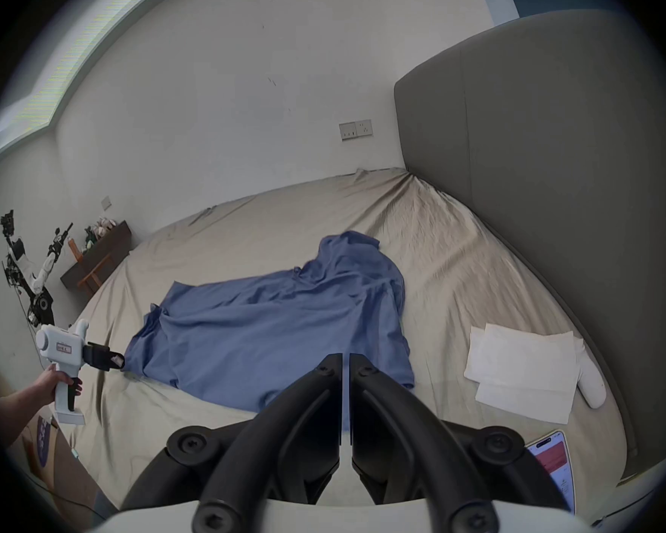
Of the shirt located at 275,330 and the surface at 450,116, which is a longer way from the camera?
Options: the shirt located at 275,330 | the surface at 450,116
the surface at 450,116

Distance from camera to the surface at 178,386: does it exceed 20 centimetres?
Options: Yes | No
Yes

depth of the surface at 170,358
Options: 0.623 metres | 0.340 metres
0.340 metres

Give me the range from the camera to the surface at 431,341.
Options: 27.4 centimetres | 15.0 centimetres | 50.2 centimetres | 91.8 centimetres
27.4 centimetres

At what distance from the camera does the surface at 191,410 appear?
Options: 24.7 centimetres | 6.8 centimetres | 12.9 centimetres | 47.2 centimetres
24.7 centimetres

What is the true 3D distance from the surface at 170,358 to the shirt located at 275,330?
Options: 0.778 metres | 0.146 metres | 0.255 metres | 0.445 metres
0.255 metres

